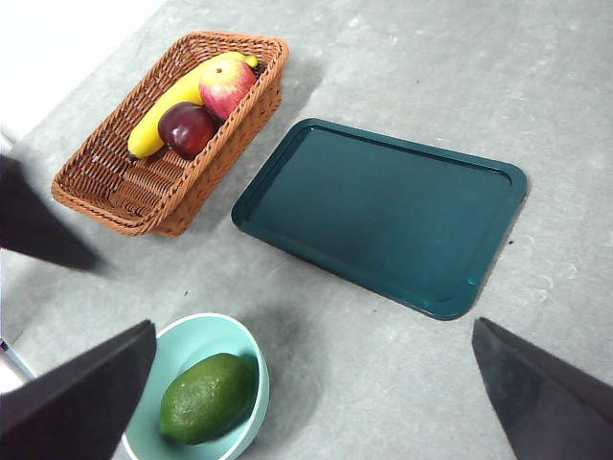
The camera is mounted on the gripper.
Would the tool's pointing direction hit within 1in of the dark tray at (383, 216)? No
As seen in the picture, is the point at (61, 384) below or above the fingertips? Below
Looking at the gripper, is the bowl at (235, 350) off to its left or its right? Left
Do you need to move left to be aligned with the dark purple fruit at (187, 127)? Yes
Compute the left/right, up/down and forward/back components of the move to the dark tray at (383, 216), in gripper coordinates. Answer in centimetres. Right by 6.6cm; down by 6.6cm; forward by 28.7cm
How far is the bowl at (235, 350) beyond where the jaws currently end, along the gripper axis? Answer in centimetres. 21.0cm
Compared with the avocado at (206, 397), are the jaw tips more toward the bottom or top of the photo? Top
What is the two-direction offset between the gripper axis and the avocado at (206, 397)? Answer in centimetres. Left by 8.3cm; down by 16.8cm
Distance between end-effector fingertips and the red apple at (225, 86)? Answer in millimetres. 426mm
